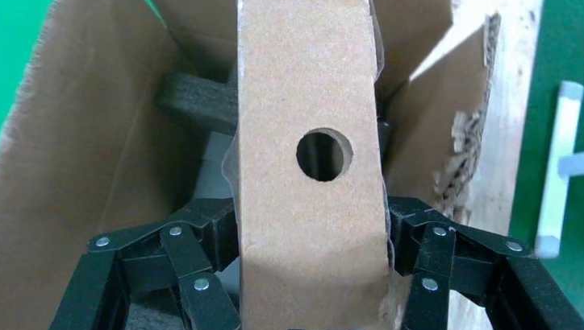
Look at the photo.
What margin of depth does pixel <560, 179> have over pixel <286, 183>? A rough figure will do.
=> 38 in
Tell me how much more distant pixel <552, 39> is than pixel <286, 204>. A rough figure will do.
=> 40 in
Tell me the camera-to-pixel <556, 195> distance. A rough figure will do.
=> 42 in
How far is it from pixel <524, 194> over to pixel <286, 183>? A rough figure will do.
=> 48 in
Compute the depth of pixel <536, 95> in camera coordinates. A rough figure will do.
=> 44 in
